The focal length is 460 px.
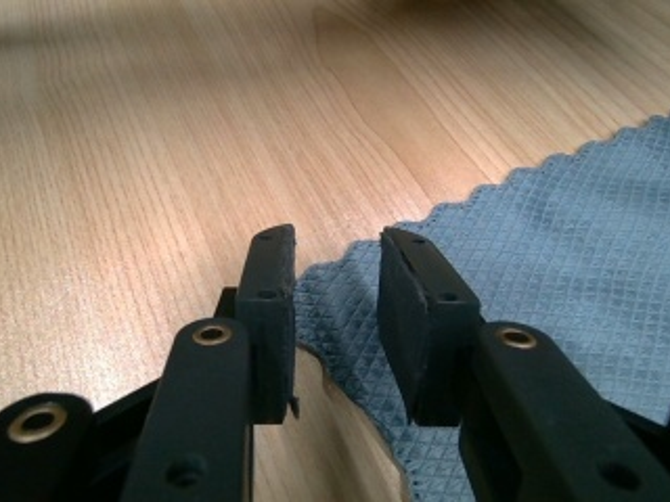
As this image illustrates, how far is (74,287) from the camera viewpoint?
0.110m

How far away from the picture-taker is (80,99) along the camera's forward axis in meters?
0.142

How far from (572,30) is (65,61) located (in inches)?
7.33

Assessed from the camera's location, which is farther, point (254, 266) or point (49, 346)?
point (49, 346)

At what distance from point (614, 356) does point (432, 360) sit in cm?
6.6

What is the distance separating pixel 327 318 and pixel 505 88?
10.5cm

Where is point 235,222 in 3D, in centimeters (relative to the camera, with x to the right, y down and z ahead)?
(-2.7, -0.8, 12.3)

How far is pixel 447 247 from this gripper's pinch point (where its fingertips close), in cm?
3.3

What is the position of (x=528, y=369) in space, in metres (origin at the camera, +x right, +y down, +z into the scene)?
(0.026, 0.016, 0.062)

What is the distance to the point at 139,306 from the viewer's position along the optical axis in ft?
0.357

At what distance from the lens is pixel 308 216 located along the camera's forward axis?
4.98 inches

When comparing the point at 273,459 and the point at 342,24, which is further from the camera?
the point at 342,24

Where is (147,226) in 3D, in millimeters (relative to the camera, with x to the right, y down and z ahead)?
(-51, -7, 120)

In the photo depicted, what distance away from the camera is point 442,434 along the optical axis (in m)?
0.093

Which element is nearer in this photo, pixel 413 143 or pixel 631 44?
pixel 413 143

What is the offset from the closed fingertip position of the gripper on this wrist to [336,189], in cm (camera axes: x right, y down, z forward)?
(0.0, -2.4, 1.9)

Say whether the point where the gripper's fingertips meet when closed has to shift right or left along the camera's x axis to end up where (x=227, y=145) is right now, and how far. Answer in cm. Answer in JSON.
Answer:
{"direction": "left", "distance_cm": 3.3}

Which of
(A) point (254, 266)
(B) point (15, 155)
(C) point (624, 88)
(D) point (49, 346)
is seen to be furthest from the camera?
(C) point (624, 88)

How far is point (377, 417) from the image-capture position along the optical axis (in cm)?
10.1

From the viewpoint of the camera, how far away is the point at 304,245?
0.122m

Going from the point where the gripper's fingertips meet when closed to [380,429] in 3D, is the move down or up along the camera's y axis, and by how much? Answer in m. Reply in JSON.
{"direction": "down", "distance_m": 0.033}

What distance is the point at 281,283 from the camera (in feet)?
0.249

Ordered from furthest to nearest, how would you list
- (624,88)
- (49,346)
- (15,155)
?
(624,88) > (15,155) > (49,346)

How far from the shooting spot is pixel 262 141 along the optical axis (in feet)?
0.455

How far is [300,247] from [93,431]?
73mm

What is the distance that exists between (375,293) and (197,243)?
49mm

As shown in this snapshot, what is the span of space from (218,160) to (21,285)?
62 mm
